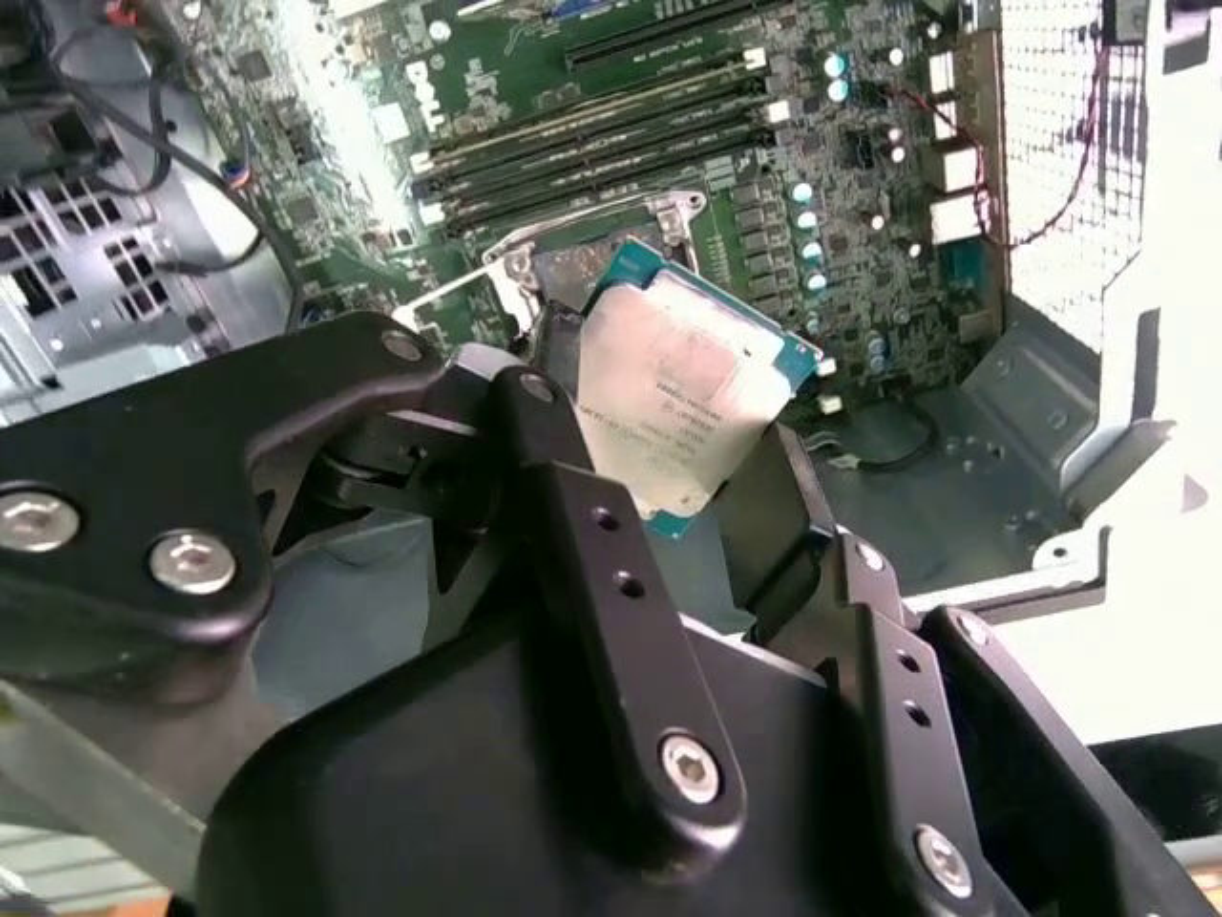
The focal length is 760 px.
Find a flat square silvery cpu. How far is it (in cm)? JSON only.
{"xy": [680, 402], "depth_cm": 14.4}
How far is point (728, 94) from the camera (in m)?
0.305
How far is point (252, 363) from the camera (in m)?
0.091
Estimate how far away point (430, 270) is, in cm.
34.6
